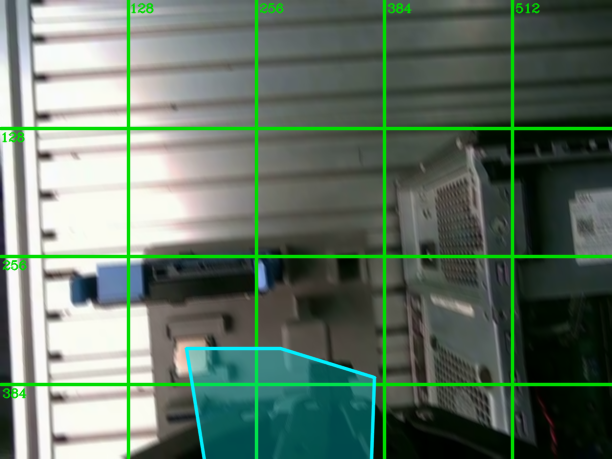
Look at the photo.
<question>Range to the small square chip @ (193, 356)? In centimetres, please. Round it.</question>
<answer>From where the picture was taken, the small square chip @ (193, 356) is about 36 cm away.</answer>
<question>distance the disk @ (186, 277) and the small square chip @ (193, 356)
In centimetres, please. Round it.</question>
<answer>A straight line from the disk @ (186, 277) to the small square chip @ (193, 356) would be 16 cm long.</answer>
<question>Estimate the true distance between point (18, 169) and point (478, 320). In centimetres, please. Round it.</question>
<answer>Measured point to point, point (18, 169) and point (478, 320) are 43 cm apart.</answer>
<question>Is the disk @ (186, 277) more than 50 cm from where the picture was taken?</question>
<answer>No.</answer>
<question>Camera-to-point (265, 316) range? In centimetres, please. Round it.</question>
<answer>The estimated depth of point (265, 316) from the camera is 37 cm.</answer>
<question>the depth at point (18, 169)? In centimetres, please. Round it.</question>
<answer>The distance between the lens and point (18, 169) is 38 cm.</answer>
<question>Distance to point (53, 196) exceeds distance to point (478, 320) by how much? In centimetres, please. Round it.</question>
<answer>In this image, point (53, 196) is behind point (478, 320) by roughly 15 cm.</answer>
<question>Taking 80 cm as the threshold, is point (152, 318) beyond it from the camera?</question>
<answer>No.</answer>
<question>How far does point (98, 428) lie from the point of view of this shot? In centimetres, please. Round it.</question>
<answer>Along the camera's viewing axis, point (98, 428) is 37 cm out.</answer>
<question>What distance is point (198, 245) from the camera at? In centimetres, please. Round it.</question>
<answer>From where the picture was taken, point (198, 245) is about 37 cm away.</answer>
